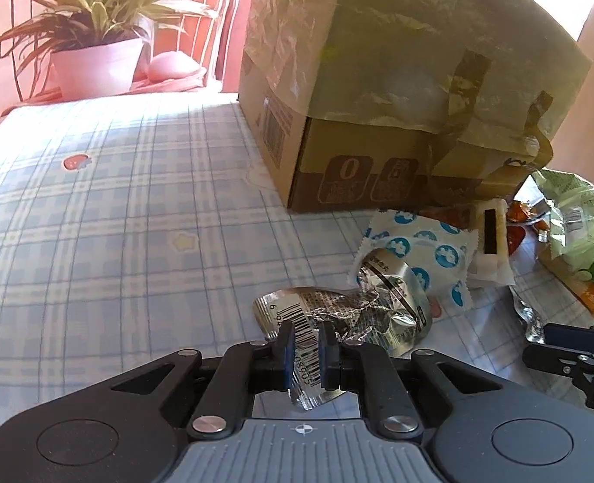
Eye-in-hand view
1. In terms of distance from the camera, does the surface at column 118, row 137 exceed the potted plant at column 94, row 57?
No.
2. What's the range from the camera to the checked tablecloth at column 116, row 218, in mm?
Around 192 millimeters.
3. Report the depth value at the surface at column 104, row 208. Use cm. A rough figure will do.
Around 20 centimeters.
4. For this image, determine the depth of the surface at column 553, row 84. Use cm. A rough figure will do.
Around 19 centimeters.
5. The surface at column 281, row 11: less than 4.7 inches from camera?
No.
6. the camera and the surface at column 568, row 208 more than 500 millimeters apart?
No.
